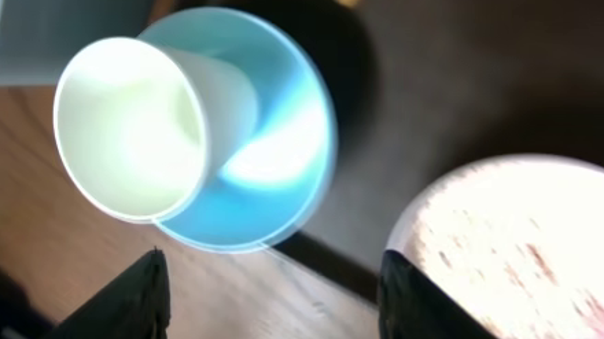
- Should a rope on the white cup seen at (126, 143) be pulled leftwards to centre it in the frame? Return JSON.
- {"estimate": "no"}
- Pushing it away from the image centre, which direction does the white cup go: left or right? Return JSON.
- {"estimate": "left"}
